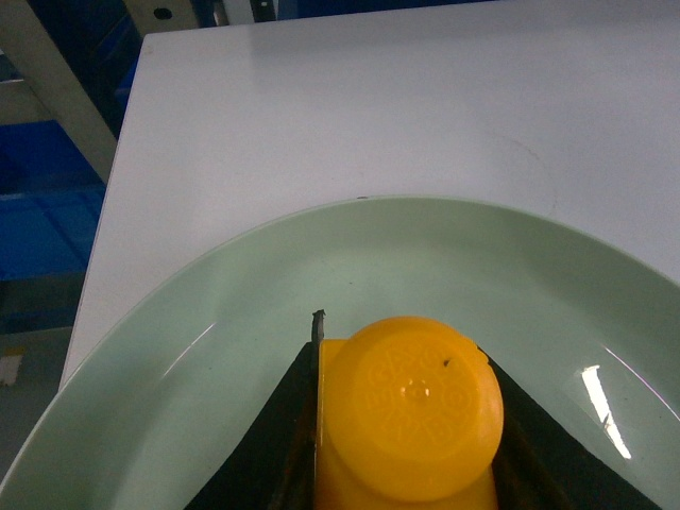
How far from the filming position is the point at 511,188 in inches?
6.35

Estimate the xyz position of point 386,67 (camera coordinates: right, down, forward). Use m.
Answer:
(0.018, -0.095, 0.204)

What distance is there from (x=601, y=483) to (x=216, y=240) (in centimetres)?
13.1

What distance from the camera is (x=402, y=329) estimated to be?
0.08m

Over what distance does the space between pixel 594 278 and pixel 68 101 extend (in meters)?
0.39

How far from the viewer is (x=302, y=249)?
131 mm

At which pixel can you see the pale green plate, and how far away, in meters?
(214, 320), 0.125 meters

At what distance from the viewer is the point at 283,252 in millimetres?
130

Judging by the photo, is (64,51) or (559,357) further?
(64,51)

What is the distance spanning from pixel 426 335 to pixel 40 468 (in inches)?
3.62

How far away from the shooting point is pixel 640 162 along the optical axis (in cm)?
16.6

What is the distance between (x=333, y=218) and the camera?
0.13m

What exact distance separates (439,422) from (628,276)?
0.265ft

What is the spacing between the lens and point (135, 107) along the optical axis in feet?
0.65

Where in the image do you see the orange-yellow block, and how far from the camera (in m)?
(409, 426), 0.066 m

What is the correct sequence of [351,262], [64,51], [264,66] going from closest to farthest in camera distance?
[351,262] → [264,66] → [64,51]

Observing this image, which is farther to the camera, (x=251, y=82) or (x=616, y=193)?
(x=251, y=82)

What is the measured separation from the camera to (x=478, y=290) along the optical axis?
0.13m

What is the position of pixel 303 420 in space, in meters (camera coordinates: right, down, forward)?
(-0.008, 0.026, 0.072)
